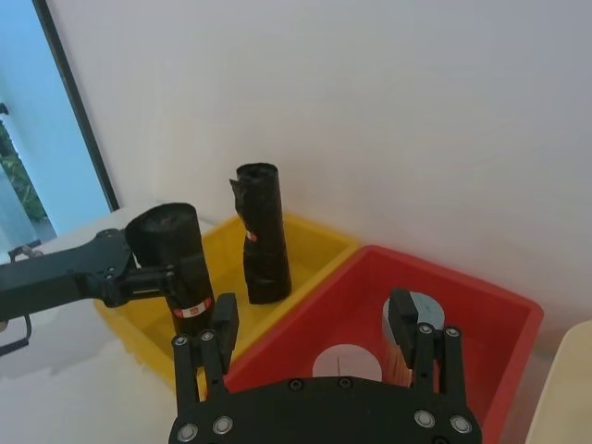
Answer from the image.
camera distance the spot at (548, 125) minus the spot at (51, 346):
-13 cm.
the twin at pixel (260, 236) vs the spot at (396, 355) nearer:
The spot at (396, 355).
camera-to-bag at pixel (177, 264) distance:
29 cm.
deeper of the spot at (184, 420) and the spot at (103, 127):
The spot at (103, 127).
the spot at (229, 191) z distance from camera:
55 cm.
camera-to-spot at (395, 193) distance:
38 cm.
